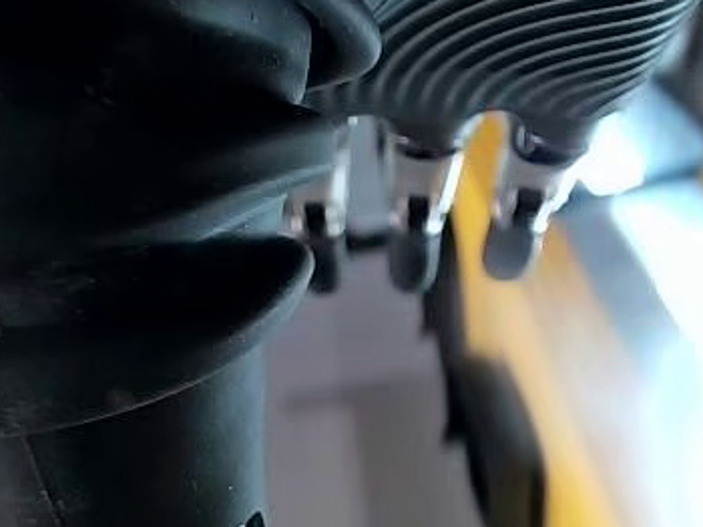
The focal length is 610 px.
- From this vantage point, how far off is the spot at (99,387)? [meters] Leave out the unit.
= 0.061
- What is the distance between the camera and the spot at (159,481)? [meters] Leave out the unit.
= 0.074
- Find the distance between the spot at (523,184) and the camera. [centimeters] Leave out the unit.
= 17.3
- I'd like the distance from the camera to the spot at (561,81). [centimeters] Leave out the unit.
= 11.6
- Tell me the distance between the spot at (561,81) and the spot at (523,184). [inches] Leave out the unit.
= 2.3
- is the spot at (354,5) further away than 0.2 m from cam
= no
